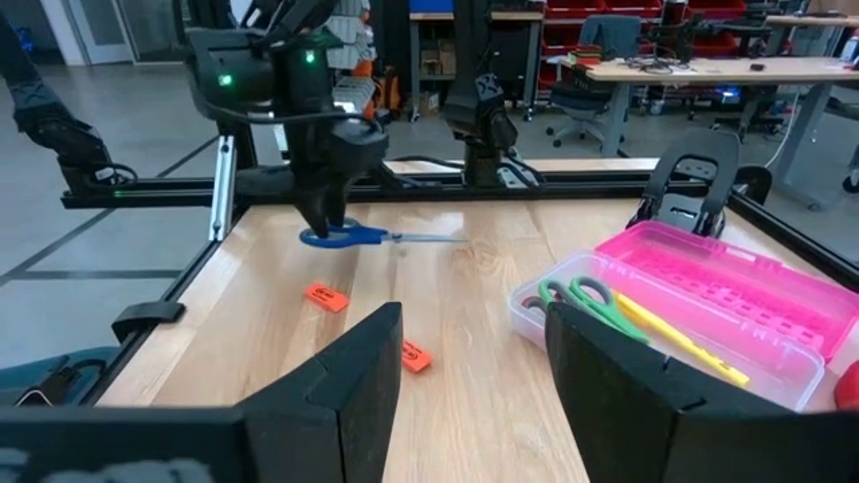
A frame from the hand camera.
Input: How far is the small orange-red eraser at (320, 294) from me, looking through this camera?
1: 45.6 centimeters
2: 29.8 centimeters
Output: 1
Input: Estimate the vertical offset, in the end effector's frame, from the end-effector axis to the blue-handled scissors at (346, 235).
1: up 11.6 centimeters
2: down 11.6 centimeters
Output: 2
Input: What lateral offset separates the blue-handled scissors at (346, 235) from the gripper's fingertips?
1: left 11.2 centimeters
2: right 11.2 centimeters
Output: 1
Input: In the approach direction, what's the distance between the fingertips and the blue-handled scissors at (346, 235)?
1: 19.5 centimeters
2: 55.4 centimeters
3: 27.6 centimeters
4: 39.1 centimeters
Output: 4
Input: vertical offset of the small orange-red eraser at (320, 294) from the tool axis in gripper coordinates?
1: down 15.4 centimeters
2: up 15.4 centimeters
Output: 1
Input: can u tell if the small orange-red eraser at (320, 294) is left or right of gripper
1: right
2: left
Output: 2
